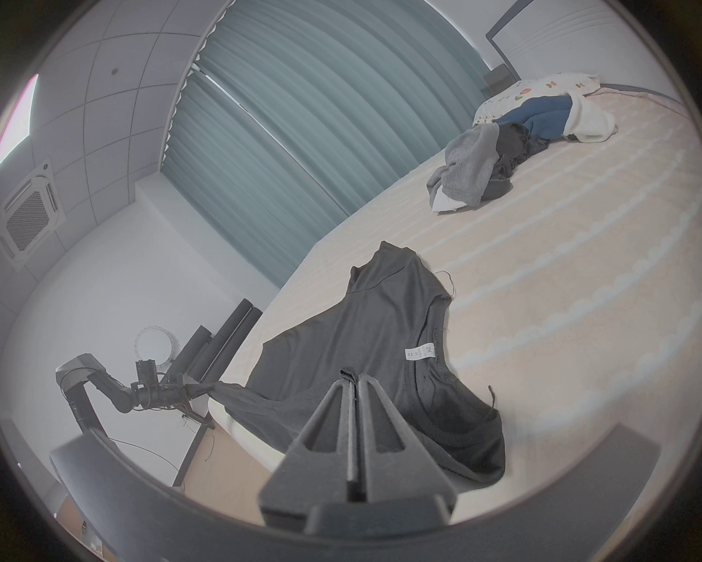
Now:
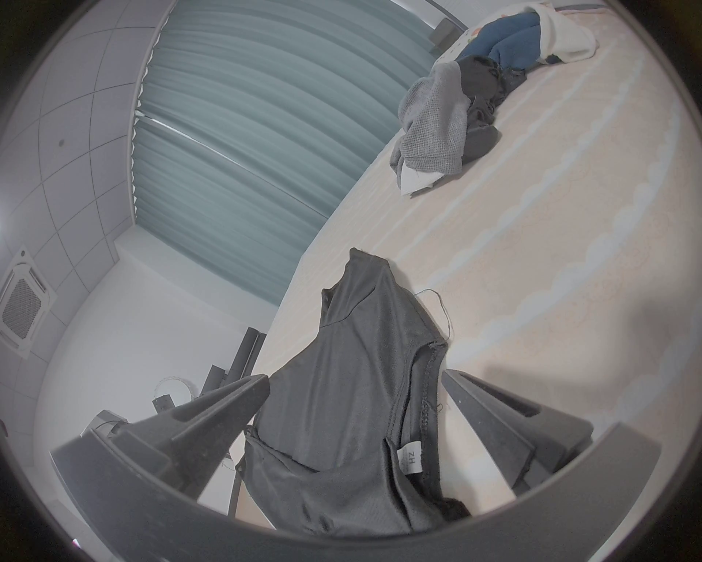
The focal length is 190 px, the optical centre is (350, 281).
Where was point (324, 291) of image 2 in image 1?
[353, 268]
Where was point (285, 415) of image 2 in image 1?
[299, 359]
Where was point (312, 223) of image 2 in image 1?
[331, 216]
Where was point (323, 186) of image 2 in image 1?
[352, 185]
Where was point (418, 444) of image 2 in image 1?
[432, 344]
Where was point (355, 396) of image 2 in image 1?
[381, 332]
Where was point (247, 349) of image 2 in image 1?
[237, 319]
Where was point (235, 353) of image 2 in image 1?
[224, 320]
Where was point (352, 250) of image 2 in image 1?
[383, 243]
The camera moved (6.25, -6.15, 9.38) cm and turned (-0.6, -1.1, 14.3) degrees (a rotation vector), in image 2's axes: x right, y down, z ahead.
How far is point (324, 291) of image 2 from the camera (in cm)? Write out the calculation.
In image 1: (353, 268)
Lens distortion: small
Without the rotation = (353, 268) rotated by (0.6, 1.1, -14.3) degrees = (353, 265)
Shift in x = 353 - 324 = 29 px
Pixels from centre = 353 - 350 = 3 px
Depth = (focal length * move right - pixels from centre * move ahead) / shift = (190 * 6.25 - 3 * 9.38) / 29 = (1187.5 - 28.14) / 29 = 1159.36 / 29 = 40.0 cm
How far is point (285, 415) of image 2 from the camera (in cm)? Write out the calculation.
In image 1: (299, 359)
Lens distortion: too large to triangulate
Depth ~ 29.6 cm
